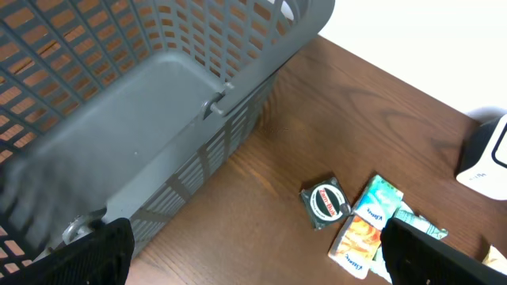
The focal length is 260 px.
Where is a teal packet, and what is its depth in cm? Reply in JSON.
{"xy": [377, 205], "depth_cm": 39.8}
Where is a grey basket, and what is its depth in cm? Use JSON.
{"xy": [150, 70], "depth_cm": 45.8}
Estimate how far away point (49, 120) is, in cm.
37.7
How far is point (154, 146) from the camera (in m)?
0.41
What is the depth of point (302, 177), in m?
0.43
